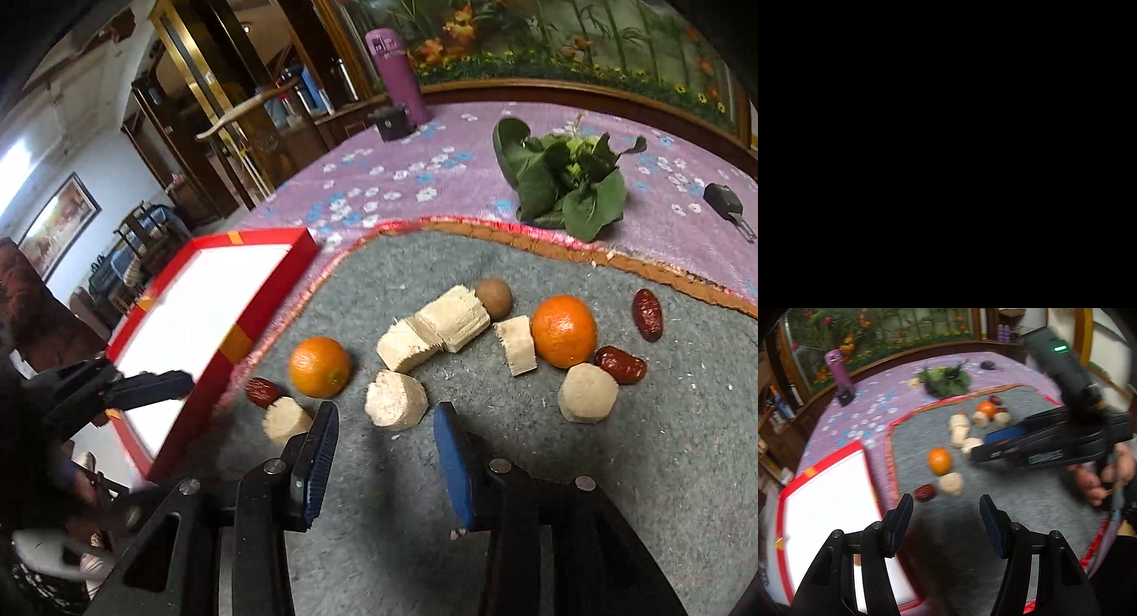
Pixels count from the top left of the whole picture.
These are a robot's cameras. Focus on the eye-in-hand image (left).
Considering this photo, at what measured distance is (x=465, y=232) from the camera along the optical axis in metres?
0.196

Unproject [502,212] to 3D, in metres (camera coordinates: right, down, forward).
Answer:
(0.104, -0.106, 0.218)

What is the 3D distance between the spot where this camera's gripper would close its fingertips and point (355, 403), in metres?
0.032

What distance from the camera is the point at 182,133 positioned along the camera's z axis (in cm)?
234.4

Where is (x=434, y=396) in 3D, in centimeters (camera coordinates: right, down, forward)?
(2.8, 3.0, 14.4)

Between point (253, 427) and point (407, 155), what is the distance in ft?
1.334

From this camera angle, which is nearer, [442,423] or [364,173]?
[442,423]

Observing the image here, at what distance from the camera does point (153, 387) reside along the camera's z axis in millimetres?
123

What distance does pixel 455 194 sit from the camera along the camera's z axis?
0.260 m

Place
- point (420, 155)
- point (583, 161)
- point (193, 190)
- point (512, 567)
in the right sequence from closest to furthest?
point (512, 567) → point (583, 161) → point (420, 155) → point (193, 190)

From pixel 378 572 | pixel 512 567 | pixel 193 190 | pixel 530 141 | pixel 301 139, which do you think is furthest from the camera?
pixel 193 190

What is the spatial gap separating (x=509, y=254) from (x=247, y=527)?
0.200m

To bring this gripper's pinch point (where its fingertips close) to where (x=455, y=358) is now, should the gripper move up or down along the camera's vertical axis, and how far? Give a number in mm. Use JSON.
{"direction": "up", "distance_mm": 25}

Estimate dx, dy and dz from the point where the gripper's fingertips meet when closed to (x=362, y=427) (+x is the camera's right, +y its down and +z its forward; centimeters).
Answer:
(-1.1, 1.0, 1.9)

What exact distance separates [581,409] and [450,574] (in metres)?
0.091

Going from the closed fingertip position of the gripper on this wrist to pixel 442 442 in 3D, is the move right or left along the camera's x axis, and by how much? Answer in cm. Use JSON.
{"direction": "right", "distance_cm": 2.2}

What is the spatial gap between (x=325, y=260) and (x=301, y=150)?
1.096 meters

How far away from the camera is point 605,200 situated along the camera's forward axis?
5.38 inches

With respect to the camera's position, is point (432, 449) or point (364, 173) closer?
point (432, 449)

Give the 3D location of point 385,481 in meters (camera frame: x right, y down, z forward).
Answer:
(0.002, 0.069, 0.127)

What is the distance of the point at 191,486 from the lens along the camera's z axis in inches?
2.50

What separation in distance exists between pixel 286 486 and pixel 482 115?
0.611 metres

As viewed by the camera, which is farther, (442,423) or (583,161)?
(583,161)

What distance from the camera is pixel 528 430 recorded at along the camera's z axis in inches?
4.67

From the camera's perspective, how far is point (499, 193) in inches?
9.36

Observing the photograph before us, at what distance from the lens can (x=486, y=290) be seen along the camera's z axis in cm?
14.7

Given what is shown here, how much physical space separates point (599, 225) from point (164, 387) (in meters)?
0.284
